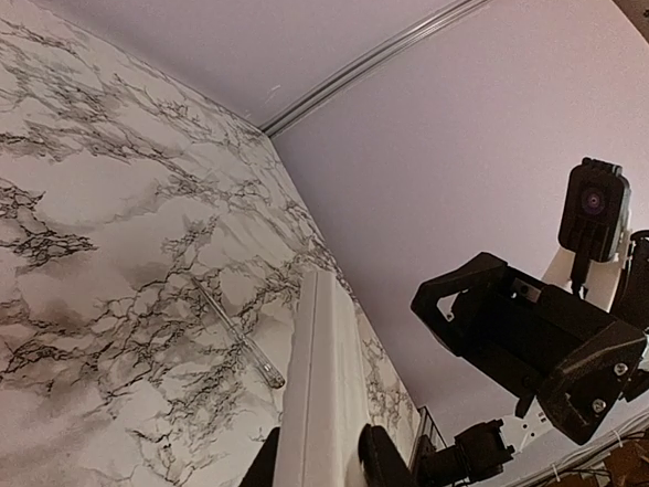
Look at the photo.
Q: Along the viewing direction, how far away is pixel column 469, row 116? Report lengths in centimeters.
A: Close to 73.1 cm.
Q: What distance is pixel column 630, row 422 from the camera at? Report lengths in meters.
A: 0.548 m, roughly.
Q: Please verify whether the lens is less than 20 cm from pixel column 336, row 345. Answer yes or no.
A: Yes.
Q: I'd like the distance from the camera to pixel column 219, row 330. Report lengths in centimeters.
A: Its depth is about 31.8 cm.
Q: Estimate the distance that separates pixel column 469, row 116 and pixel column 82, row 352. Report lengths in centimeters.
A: Straight line: 78.8 cm.
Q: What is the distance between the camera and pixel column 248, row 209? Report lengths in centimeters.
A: 52.0 cm from the camera.
